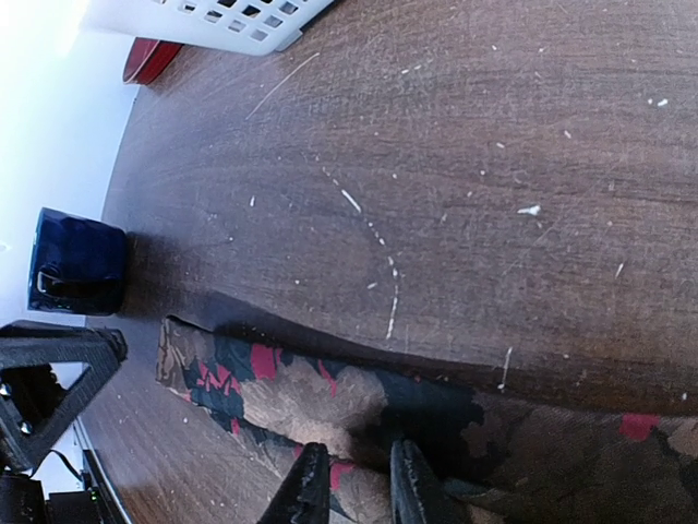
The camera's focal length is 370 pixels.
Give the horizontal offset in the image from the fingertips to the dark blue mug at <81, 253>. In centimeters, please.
21.7 cm left.
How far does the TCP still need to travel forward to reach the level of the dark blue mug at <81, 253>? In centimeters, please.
Approx. 15.8 cm.
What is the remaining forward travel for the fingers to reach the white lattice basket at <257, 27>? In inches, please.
Approx. 4.5 in.
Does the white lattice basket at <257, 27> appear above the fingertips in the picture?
Yes.
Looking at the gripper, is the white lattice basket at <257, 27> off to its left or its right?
Left.
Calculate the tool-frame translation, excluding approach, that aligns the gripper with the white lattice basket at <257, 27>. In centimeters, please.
4.7 cm left, then 12.9 cm up.
